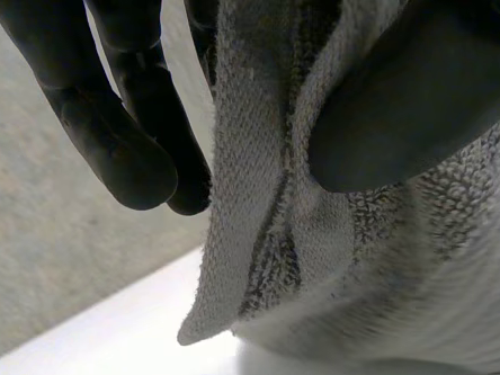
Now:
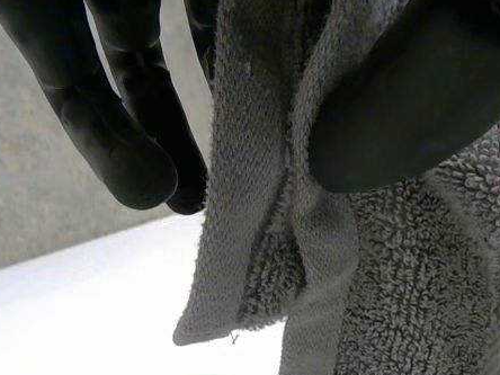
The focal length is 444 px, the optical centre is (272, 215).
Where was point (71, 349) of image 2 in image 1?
out of view
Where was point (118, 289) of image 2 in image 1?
[130, 359]
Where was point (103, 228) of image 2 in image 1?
[111, 284]
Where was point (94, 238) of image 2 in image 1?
[103, 298]
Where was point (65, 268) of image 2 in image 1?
[71, 342]
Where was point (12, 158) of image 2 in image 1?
out of view
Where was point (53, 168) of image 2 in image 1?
[41, 227]
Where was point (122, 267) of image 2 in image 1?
[134, 328]
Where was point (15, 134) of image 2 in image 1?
out of view
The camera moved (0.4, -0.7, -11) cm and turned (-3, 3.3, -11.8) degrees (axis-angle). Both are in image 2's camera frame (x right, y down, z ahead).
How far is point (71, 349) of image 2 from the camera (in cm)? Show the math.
Same point in image 1: out of view, so can't triangulate
Estimated depth ≈ 39.3 cm
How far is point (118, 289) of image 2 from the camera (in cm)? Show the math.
Same point in image 1: (130, 359)
Lens distortion: small
Corrected for the turn = (130, 359) rotated by (3, -3.3, 11.8) degrees = (79, 302)
Disparity in x = 79 - 118 = -39 px
Pixels from centre = 79 - 272 = -193 px
Depth = (focal length · move right - pixels from centre · move ahead) / disparity = (444 · 0.4 - (-193) · (-11)) / (-39) = (177.6 - 2123) / (-39) = -1945.4 / (-39) = 49.9 cm
